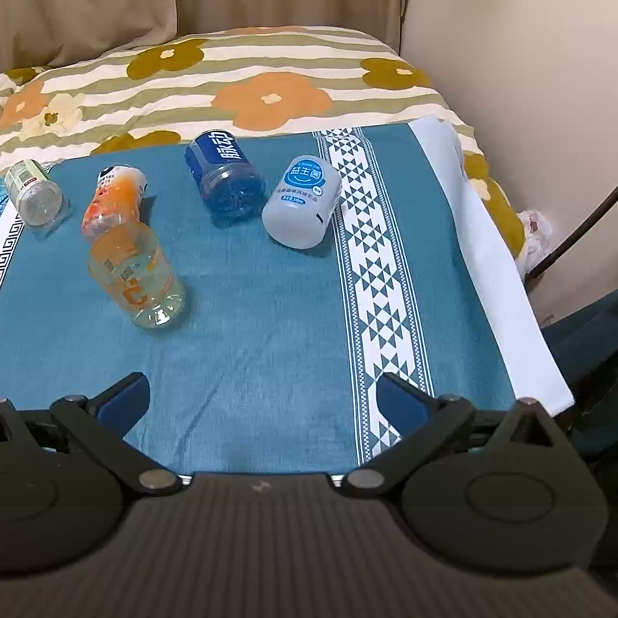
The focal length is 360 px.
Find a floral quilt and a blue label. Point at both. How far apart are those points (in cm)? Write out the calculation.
Floral quilt: at (249, 82), depth ≈ 82.8 cm
Blue label: at (304, 174), depth ≈ 31.3 cm
Gap in the image plane ≈ 46.2 cm
Depth gap = 82.8 - 31.3 = 51.5 cm
Straight-line distance = √(gap in the image plane² + depth gap²) = √(46.2² + 51.5²) = 69.2 cm
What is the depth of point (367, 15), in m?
1.075
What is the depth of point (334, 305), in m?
0.314
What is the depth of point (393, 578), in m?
0.033
